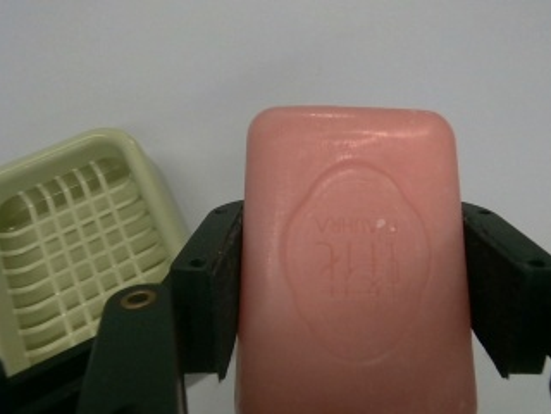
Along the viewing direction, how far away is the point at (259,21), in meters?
approximately 0.259 meters
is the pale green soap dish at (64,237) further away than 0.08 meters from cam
yep
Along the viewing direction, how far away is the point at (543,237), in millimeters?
approximately 189 millimeters
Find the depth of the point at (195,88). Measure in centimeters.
approximately 23.8 centimeters
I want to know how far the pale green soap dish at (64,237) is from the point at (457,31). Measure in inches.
approximately 10.7 inches
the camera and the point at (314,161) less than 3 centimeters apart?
nope
